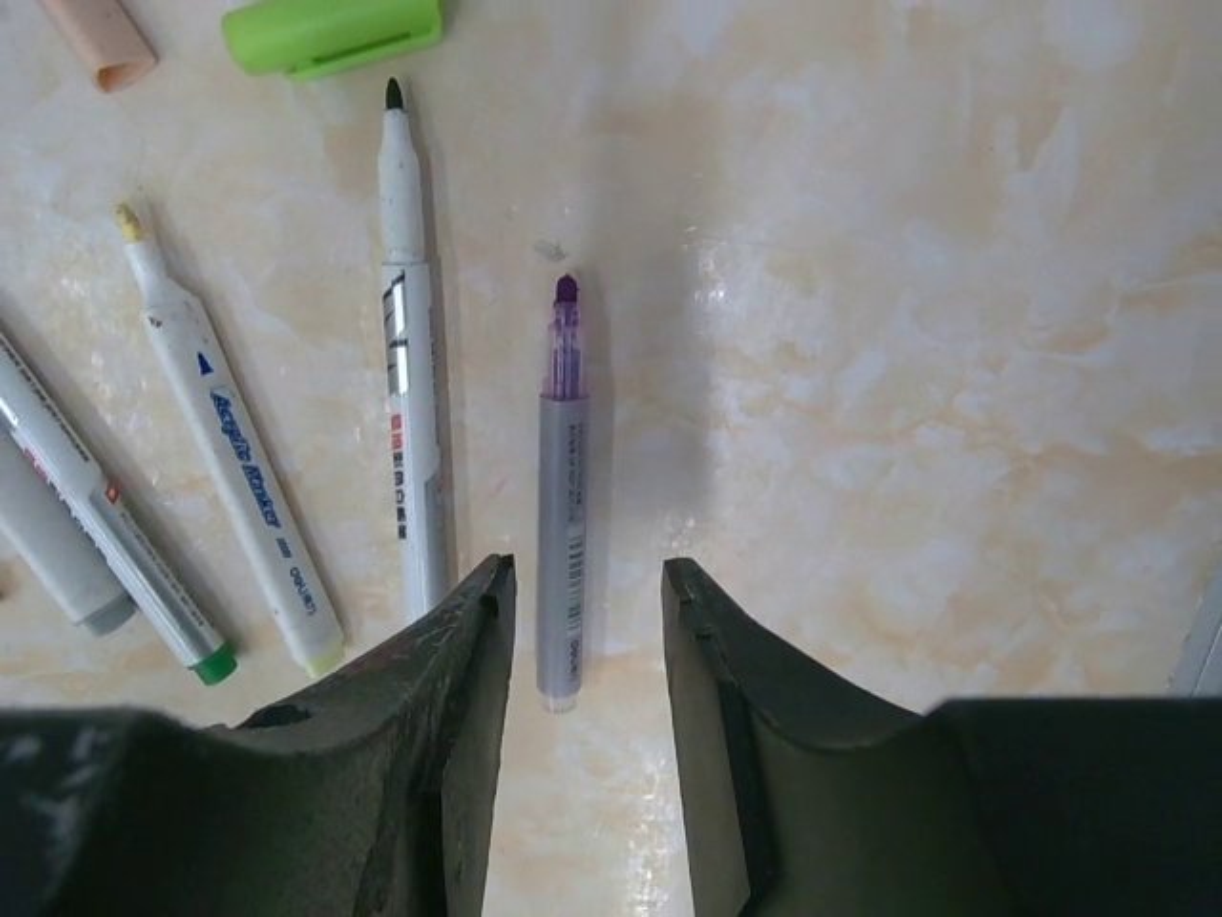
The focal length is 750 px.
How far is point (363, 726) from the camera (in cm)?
6.7
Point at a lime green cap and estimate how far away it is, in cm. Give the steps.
Pixel: (331, 33)
Opposite edges: (224, 40), (438, 40)
Span in pixels = 438 - 224 = 214 px
Physical span ≈ 3.9 cm
Distance = focal length × physical span / span in pixels = 750 × 3.9 / 214 = 13.7 cm
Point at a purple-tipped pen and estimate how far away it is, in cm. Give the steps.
Pixel: (562, 493)
Opposite edges: (539, 491), (587, 492)
Span in pixels = √((587 - 539)² + (492 - 491)²) = 48 px
Physical span ≈ 1.1 cm
Distance = focal length × physical span / span in pixels = 750 × 1.1 / 48 = 17.2 cm
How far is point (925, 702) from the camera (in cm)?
20.0
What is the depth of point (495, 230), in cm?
15.8
